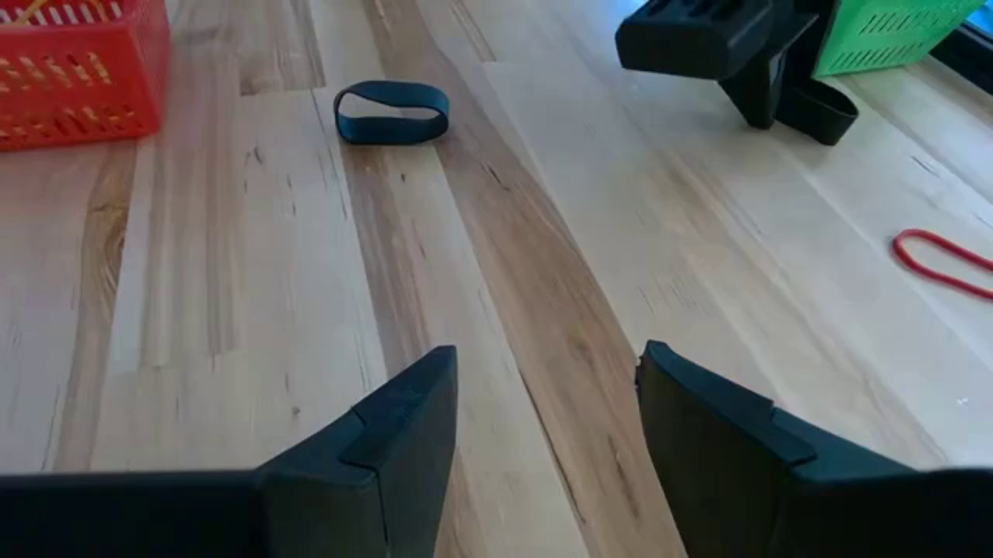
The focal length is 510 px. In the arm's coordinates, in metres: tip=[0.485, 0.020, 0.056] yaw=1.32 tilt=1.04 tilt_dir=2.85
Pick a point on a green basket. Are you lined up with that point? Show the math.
Green basket: pixel (888, 31)
Spot straight below the gripper: (526, 464)
Error right in the image ≈ 0.218 m
Error up in the image ≈ 0.246 m
Image right, in the arm's axes = (cos(yaw), sin(yaw)) = (cos(1.32), sin(1.32)) = (0.248, 0.969)
Image up, in the arm's axes = (-sin(yaw), cos(yaw)) = (-0.969, 0.248)
Move = error right × image right + error up × image up = 0.218 × (0.248, 0.969) + 0.246 × (-0.969, 0.248) = (-0.184, 0.272) m
Goal = tip + move = (0.485, 0.020) + (-0.184, 0.272) = (0.301, 0.292) m
Length of the move = √((-0.184)² + 0.272²) = 0.328 m
Lined up (within 0.02 m)? 0.328 ≥ 0.02, so no
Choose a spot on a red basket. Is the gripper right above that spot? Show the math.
Red basket: pixel (84, 61)
Spot straight below the gripper: (526, 464)
Error right in the image ≈ -0.175 m
Error up in the image ≈ 0.136 m
Image right, in the arm's axes = (cos(yaw), sin(yaw)) = (cos(1.32), sin(1.32)) = (0.248, 0.969)
Image up, in the arm's axes = (-sin(yaw), cos(yaw)) = (-0.969, 0.248)
Move = error right × image right + error up × image up = -0.175 × (0.248, 0.969) + 0.136 × (-0.969, 0.248) = (-0.175, -0.136) m
Goal = tip + move = (0.485, 0.020) + (-0.175, -0.136) = (0.310, -0.116) m
Length of the move = √((-0.175)² + (-0.136)²) = 0.222 m
Lined up (within 0.02 m)? 0.222 ≥ 0.02, so no
